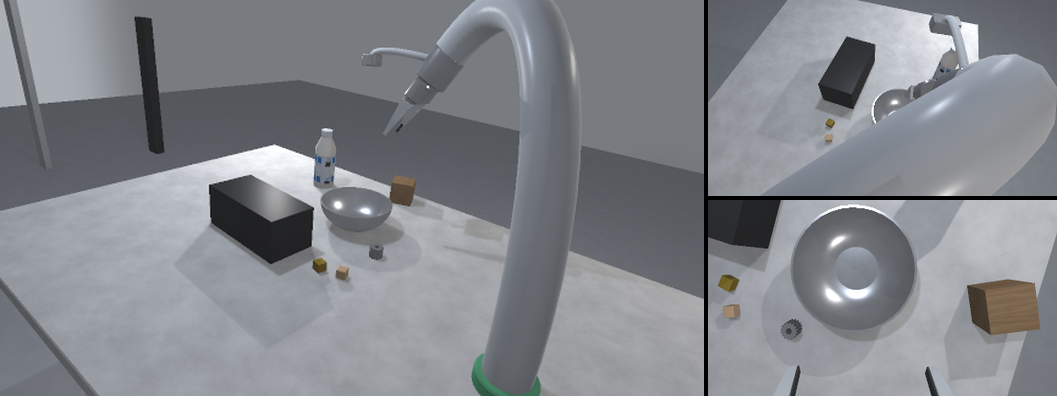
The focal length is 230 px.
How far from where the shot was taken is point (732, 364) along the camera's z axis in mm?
373

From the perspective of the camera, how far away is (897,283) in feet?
1.091

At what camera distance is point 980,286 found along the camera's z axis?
0.331 meters

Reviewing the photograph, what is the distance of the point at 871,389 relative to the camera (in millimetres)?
383

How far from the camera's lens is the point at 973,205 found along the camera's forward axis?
0.338 metres

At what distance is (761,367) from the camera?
375mm

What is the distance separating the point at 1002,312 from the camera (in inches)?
12.03
